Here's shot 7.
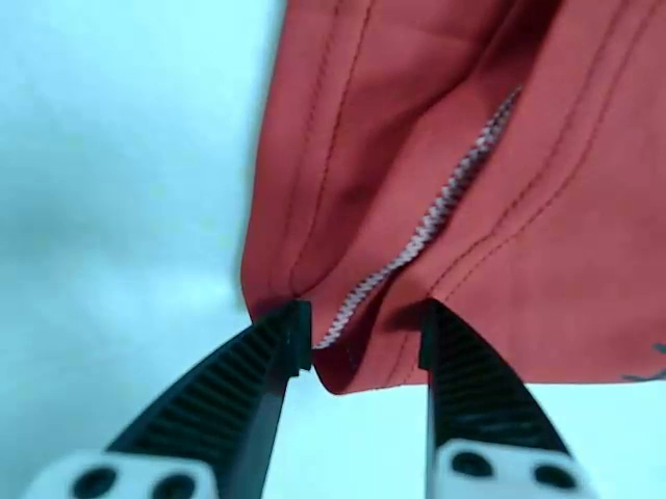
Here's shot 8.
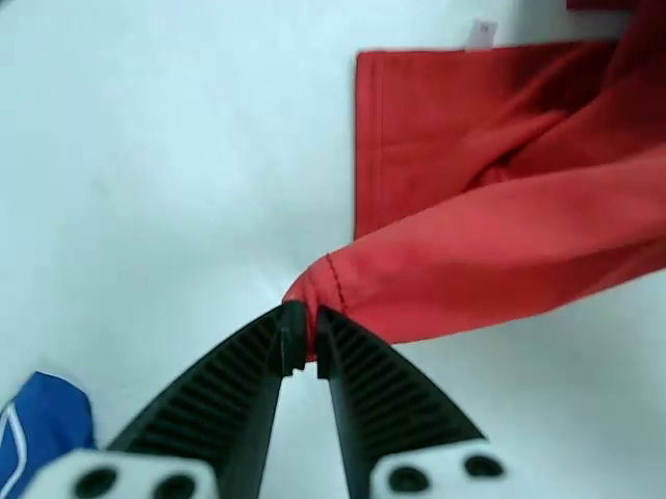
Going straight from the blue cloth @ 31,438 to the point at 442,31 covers 36.7 cm.
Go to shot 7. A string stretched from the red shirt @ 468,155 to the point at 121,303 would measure 10.9 cm.
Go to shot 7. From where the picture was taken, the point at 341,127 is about 11.4 cm away.
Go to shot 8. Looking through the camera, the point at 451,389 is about 29.1 cm away.
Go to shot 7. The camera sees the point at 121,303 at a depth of 14.3 cm.
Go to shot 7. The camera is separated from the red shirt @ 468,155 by 11.7 cm.
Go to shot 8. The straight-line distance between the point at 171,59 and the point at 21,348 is 24.9 cm.
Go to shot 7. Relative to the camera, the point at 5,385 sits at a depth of 15.7 cm.
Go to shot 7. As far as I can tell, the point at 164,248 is 13.5 cm from the camera.
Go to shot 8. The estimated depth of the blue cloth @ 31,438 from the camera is 30.5 cm.
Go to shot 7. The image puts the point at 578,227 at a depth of 13.4 cm.
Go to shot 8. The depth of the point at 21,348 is 36.5 cm.
